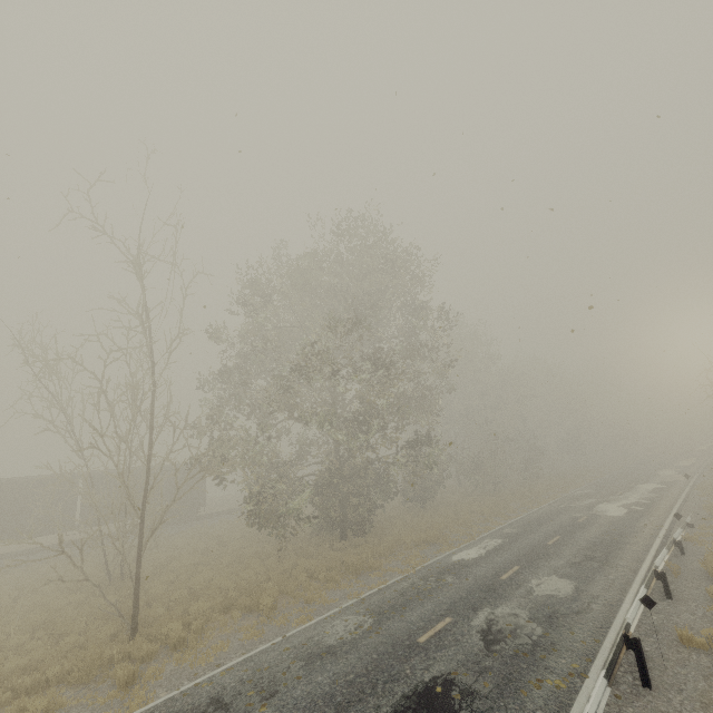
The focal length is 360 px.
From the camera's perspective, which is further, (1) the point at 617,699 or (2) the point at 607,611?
(2) the point at 607,611

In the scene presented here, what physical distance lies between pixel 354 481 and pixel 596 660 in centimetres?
1479

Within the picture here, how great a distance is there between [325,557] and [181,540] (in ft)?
40.3

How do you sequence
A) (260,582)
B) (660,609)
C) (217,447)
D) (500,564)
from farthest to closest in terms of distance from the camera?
(217,447) → (260,582) → (500,564) → (660,609)

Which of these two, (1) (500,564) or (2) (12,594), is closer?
(1) (500,564)

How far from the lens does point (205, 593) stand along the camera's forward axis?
1458cm

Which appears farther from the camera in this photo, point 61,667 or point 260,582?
point 260,582

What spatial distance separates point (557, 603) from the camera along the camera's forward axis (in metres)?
10.6

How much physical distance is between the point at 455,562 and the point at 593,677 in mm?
7983

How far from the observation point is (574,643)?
8633 mm

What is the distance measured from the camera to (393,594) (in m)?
12.5

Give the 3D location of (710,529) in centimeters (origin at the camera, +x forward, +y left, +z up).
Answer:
(1694, -1681, -823)

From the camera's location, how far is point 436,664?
8.17m

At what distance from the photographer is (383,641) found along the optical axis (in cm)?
938

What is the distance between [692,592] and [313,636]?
11.7 metres

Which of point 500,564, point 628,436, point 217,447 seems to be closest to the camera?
point 500,564

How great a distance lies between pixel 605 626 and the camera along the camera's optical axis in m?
9.28

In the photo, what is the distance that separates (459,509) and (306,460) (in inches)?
501

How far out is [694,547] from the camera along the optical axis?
1490 cm

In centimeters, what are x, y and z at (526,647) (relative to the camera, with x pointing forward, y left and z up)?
(856, -408, -700)

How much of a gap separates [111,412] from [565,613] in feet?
51.6

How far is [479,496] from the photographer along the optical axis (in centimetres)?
3212
